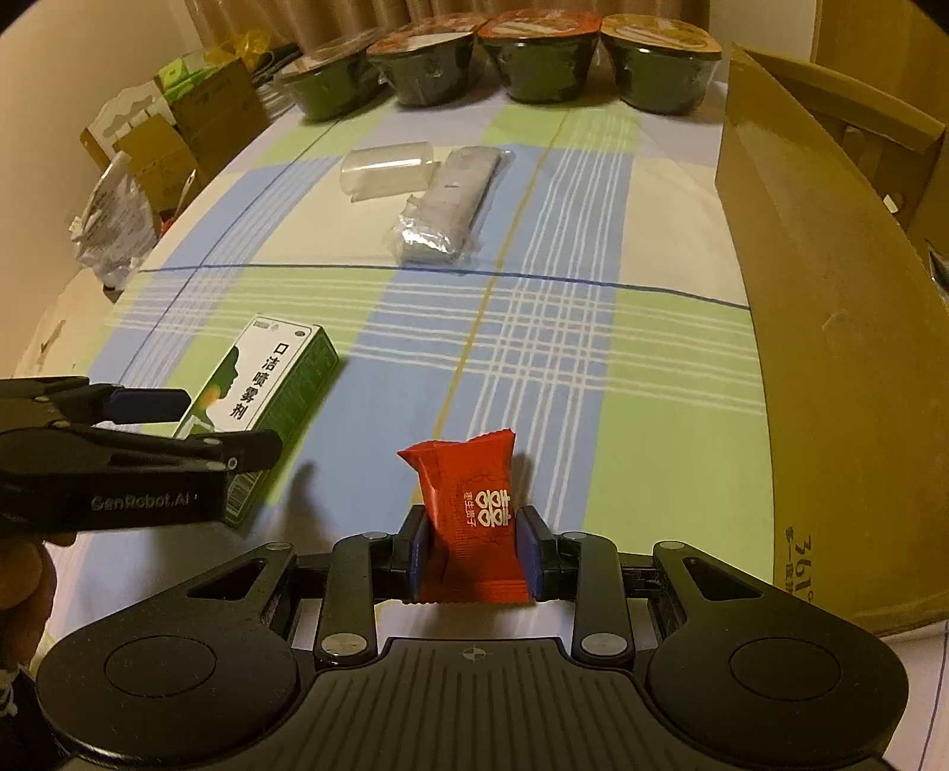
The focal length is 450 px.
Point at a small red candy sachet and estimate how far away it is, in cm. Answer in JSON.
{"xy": [473, 563], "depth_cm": 13.4}
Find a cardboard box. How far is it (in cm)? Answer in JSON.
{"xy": [828, 277], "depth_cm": 12.0}
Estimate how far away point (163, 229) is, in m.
0.869
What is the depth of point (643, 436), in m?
0.198
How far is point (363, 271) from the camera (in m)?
0.292
